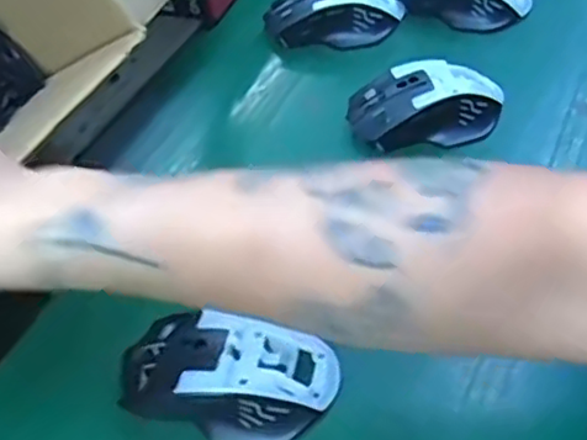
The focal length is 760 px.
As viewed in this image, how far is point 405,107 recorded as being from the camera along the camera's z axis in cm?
51.9

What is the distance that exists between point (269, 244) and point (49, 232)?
84mm

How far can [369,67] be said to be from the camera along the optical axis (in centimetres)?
64.3

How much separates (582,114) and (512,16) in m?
0.122

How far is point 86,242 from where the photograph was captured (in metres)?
0.303

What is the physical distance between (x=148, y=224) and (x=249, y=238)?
3.9 centimetres

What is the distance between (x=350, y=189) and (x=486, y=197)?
0.175ft

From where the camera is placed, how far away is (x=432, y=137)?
0.527 meters

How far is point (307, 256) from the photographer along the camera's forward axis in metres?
0.294

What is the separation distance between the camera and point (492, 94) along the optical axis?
1.760ft

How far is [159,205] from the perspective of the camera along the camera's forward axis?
0.305 metres

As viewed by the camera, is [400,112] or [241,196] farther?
[400,112]

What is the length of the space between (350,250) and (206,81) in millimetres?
472

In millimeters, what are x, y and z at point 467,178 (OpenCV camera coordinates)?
(69, -17, 293)

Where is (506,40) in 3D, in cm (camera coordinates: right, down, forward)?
(17.8, -15.1, 60.9)

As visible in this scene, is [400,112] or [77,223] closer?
[77,223]

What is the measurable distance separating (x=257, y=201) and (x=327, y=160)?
37.8cm

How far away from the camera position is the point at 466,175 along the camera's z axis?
29.3 centimetres

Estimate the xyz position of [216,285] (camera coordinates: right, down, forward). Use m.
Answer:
(-0.029, 0.025, 0.303)

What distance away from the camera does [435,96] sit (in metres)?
0.515
